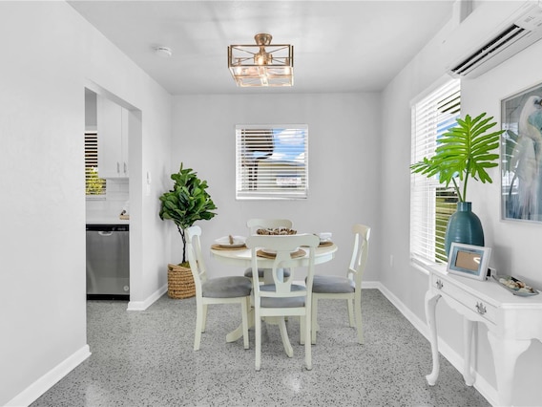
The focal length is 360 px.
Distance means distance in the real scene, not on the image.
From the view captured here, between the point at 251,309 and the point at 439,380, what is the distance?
62.0 inches

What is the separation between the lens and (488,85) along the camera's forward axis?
226 cm

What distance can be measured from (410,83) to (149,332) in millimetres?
3530

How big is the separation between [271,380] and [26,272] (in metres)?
1.69

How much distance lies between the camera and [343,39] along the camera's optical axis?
3.15 meters

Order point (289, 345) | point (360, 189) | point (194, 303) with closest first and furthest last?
point (289, 345), point (194, 303), point (360, 189)

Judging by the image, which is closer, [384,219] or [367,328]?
[367,328]

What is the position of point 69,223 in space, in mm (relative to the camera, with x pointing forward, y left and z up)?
(2594, 1453, -141)

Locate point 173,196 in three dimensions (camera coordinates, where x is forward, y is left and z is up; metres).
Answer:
(4.31, 1.17, 0.09)

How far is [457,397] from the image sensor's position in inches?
86.7

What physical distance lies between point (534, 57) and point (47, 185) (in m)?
2.94

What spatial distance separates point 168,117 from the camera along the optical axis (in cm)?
483

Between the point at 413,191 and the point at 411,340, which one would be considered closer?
the point at 411,340

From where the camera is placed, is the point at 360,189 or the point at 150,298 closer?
the point at 150,298

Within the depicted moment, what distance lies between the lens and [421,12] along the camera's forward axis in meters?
2.67

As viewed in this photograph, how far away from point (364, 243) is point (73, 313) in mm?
2313

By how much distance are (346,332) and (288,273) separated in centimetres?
78

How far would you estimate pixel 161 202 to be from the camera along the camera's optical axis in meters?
4.49

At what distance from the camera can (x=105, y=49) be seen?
3.14m

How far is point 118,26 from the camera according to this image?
292 cm

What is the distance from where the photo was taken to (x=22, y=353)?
213 centimetres

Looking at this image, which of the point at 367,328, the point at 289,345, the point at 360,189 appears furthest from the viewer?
the point at 360,189

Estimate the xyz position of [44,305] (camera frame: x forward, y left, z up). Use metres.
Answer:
(2.33, 1.47, -0.66)
